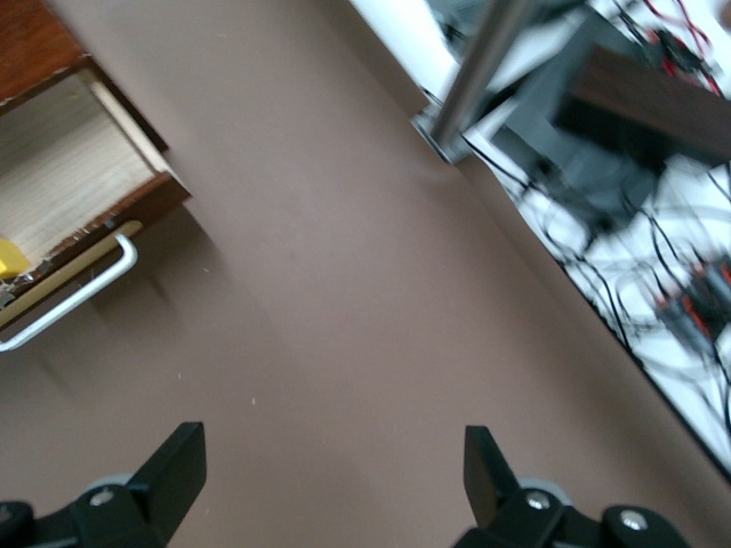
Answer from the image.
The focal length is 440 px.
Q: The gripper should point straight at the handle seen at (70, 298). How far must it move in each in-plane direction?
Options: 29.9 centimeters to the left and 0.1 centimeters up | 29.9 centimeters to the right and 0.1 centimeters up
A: 29.9 centimeters to the left and 0.1 centimeters up
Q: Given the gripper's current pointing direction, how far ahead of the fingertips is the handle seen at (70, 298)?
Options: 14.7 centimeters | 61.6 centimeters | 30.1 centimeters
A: 30.1 centimeters
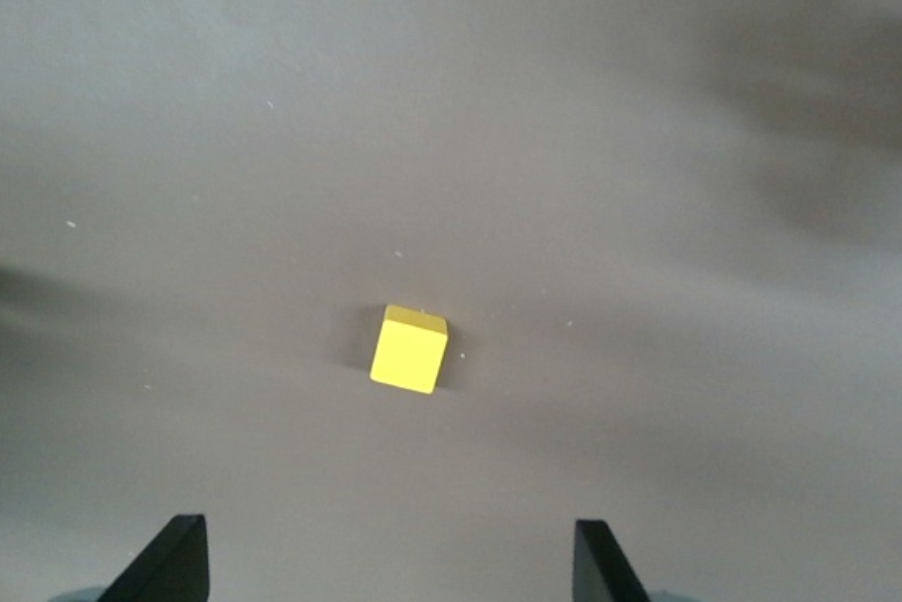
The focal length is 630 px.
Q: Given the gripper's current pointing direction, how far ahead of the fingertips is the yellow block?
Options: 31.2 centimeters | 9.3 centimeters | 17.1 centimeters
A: 31.2 centimeters
